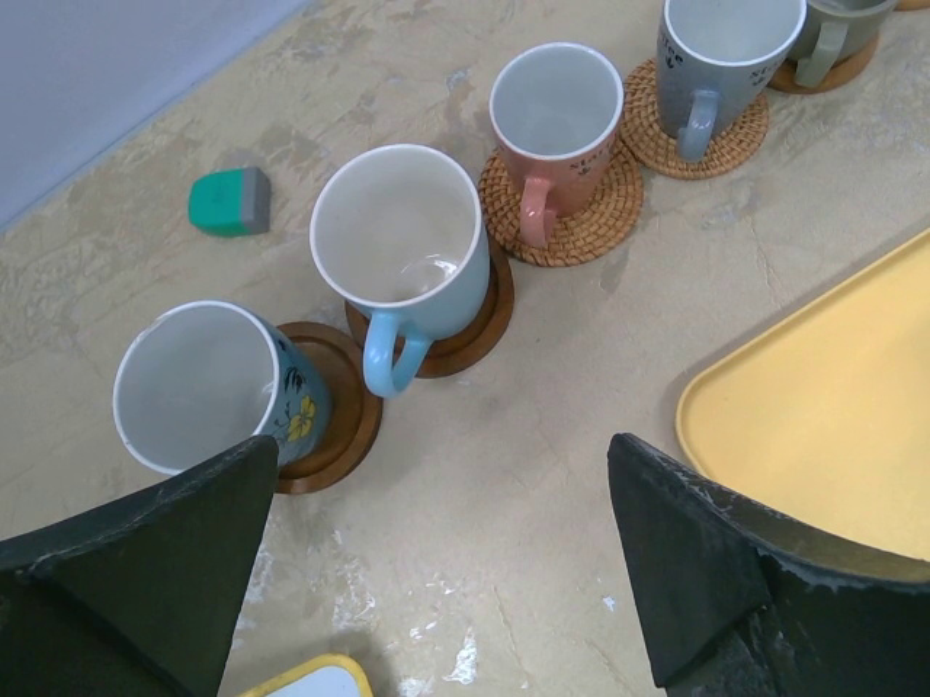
Measured at the fingertips, my distance to the grey-blue cup near (721,47) is 293 millimetres.
Measured along the approach axis, the fingertips are short of the pale pink cup near (557,95) by 239 millimetres.
To line the gripper up with the pale pink cup near (557,95), it needs to move 58 millimetres right.
